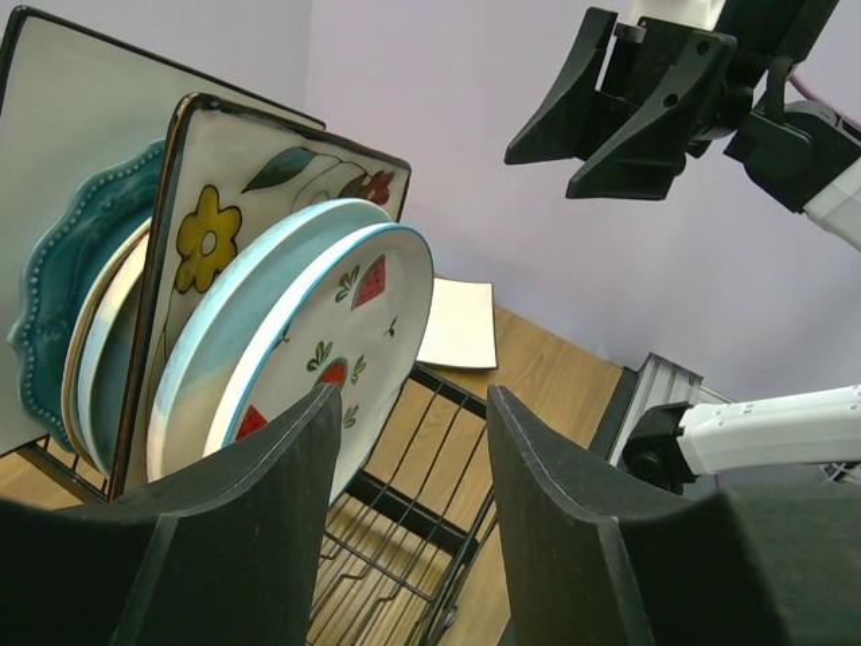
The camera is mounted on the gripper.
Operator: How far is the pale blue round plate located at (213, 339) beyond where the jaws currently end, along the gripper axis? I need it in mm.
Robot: 51 mm
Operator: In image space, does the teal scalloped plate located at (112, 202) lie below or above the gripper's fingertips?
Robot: above
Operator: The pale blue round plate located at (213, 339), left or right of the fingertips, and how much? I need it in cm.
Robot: left by 8.3 cm
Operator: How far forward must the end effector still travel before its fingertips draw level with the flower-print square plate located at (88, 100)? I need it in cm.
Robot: 15.2 cm
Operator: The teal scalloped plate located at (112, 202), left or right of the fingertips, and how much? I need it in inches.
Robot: left by 5.9 in
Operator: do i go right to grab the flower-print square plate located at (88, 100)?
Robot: no
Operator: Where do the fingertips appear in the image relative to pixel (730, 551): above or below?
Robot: above
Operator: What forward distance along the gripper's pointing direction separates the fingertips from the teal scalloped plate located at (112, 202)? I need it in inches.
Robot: 5.1 in
